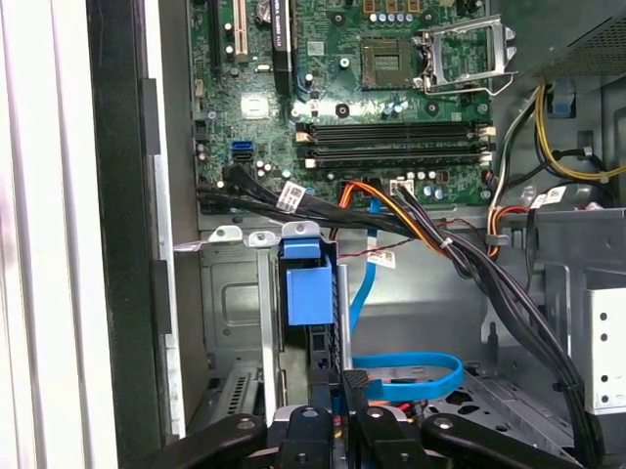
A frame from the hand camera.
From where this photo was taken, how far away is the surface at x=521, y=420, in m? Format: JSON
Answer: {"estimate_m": 0.248}
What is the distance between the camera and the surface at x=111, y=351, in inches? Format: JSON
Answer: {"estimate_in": 6.3}
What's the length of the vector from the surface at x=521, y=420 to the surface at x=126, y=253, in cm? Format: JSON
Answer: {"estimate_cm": 25.6}
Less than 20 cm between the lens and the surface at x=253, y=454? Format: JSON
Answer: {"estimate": true}
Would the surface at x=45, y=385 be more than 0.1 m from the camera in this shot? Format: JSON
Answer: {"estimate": true}
